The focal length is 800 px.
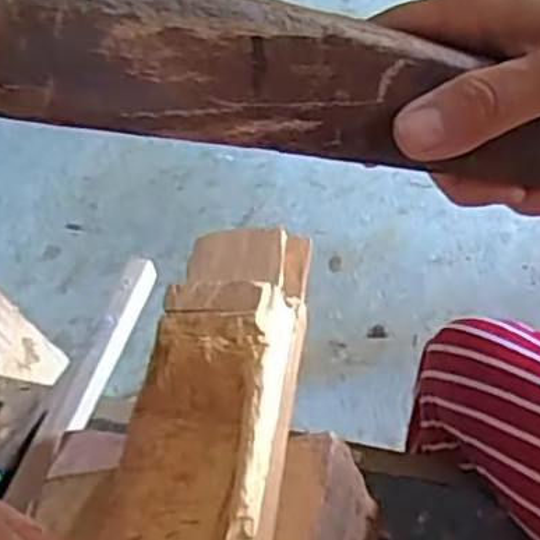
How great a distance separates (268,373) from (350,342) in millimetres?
977

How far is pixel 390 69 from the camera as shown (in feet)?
0.783

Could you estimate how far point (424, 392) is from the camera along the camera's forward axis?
63.6 cm

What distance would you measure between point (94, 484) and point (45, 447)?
0.174m

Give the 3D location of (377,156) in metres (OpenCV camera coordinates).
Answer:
(0.035, -0.036, 0.253)

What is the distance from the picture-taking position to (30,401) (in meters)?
0.661

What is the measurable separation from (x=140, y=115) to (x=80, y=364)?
0.455 metres

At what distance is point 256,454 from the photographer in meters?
0.415

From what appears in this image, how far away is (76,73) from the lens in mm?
216

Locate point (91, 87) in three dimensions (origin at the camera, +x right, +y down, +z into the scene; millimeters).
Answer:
(-46, -49, 218)

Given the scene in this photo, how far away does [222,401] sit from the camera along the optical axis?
45.3 centimetres

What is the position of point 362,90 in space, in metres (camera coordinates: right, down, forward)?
(0.028, -0.055, 0.240)

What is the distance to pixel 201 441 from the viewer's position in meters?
0.453

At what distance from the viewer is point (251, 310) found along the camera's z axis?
451 mm

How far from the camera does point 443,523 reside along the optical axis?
559 millimetres

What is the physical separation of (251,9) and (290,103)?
0.030 meters
